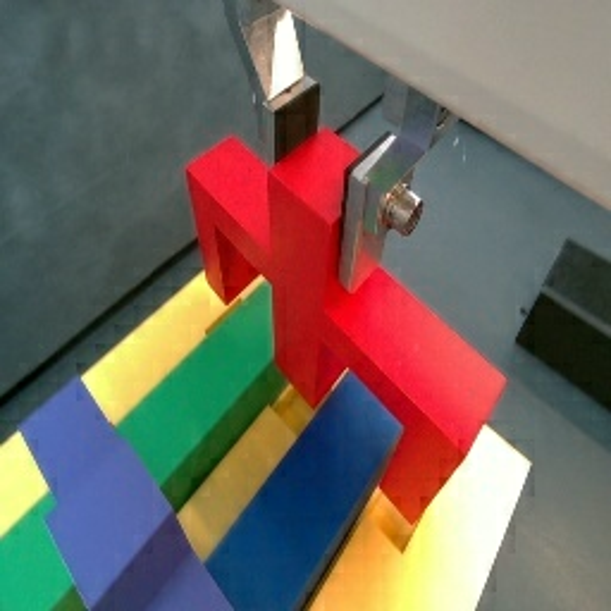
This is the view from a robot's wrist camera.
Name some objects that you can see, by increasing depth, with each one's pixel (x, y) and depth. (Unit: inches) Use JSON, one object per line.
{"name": "purple block", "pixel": [122, 545], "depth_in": 4.6}
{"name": "blue block", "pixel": [282, 545], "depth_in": 6.4}
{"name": "blue block", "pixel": [68, 435], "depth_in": 6.7}
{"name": "yellow block", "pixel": [452, 550], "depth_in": 7.4}
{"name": "green block", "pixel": [182, 430], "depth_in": 7.5}
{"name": "yellow block", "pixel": [232, 485], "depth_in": 8.0}
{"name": "yellow block", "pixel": [153, 349], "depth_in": 9.8}
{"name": "black block", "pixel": [569, 323], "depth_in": 11.0}

